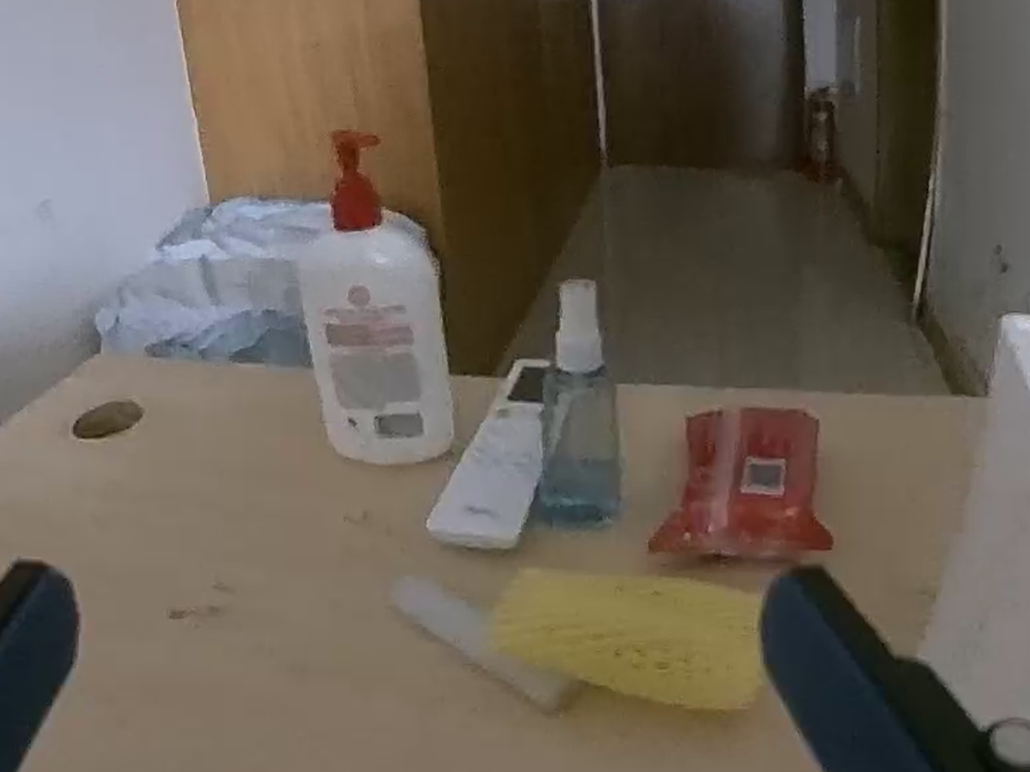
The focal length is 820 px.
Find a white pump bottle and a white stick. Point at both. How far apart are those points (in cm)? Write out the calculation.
White pump bottle: pixel (376, 359), depth ≈ 45.7 cm
White stick: pixel (477, 648), depth ≈ 33.8 cm
Gap in the image plane ≈ 13.2 cm
Depth gap = 45.7 - 33.8 = 11.9 cm
Distance = √(gap in the image plane² + depth gap²) = √(13.2² + 11.9²) = 17.8 cm
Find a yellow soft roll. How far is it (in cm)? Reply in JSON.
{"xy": [628, 637], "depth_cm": 29.8}
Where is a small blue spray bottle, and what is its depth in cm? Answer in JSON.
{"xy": [577, 428], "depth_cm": 39.3}
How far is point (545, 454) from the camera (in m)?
0.407
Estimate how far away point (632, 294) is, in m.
2.498
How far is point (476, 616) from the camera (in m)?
0.355
